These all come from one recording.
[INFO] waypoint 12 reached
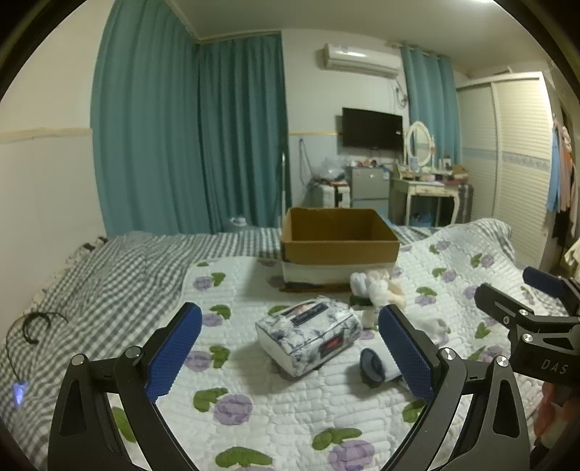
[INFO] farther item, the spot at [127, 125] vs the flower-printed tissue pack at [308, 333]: the spot at [127, 125]
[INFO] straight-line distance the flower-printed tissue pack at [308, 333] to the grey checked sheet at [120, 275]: 43.2 cm
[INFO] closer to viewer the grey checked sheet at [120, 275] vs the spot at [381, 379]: the spot at [381, 379]
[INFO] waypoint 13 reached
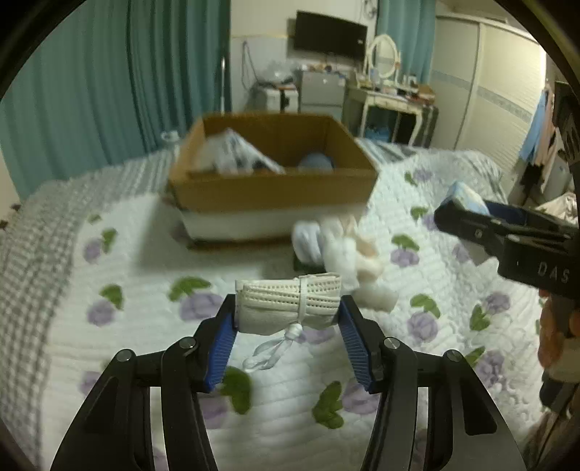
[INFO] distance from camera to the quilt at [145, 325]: 19.1 cm
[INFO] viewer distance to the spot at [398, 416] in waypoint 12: 17.4 cm
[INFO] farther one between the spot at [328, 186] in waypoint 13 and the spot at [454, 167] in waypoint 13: the spot at [454, 167] in waypoint 13
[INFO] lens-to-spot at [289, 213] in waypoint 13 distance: 23.2 cm
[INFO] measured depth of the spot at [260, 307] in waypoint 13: 10.4 cm
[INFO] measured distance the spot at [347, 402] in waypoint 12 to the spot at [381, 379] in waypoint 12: 4.7 cm
